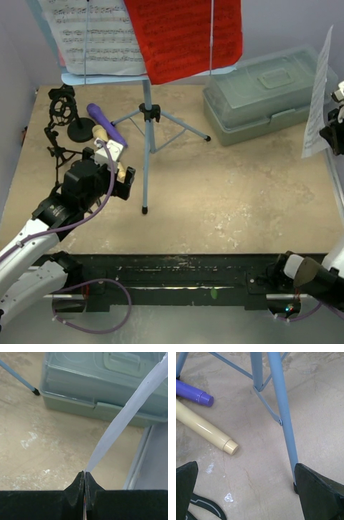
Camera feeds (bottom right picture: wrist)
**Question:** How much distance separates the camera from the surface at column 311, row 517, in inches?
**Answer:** I'd say 4.2 inches.

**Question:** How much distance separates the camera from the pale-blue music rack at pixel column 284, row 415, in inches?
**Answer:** I'd say 8.3 inches.

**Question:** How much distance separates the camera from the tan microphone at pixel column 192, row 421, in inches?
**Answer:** I'd say 13.0 inches.

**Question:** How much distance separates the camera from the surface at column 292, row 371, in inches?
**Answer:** I'd say 15.5 inches.

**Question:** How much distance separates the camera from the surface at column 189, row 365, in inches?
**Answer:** I'd say 16.3 inches.

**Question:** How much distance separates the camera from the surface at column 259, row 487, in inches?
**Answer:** I'd say 12.4 inches.

